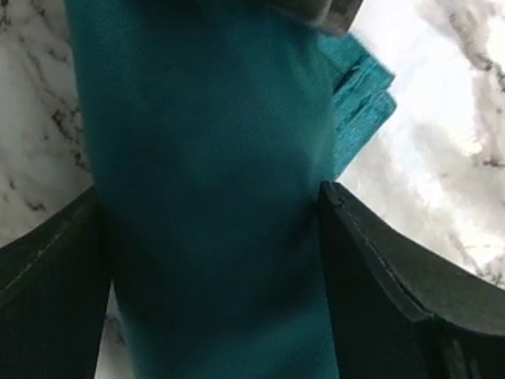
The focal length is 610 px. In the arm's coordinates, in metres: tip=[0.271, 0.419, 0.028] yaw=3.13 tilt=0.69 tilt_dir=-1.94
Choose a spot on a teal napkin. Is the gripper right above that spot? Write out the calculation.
Teal napkin: at (206, 208)
Going straight down, the gripper lands at: (215, 198)
Gap right in the picture ≈ -0.005 m
Gap up in the picture ≈ 0.004 m
Picture right, in the arm's axes = (cos(yaw), sin(yaw)) = (cos(3.13), sin(3.13)) = (-1.000, 0.012)
Picture up, in the arm's axes = (-sin(yaw), cos(yaw)) = (-0.012, -1.000)
Move = gap right · picture right + gap up · picture up = -0.005 · (-1.000, 0.012) + 0.004 · (-0.012, -1.000) = (0.005, -0.004) m
Target = tip + move = (0.271, 0.419) + (0.005, -0.004) = (0.276, 0.415) m
Distance to move = √(0.005² + (-0.004)²) = 0.006 m
Lined up (within 0.02 m)? 0.006 < 0.02, so yes
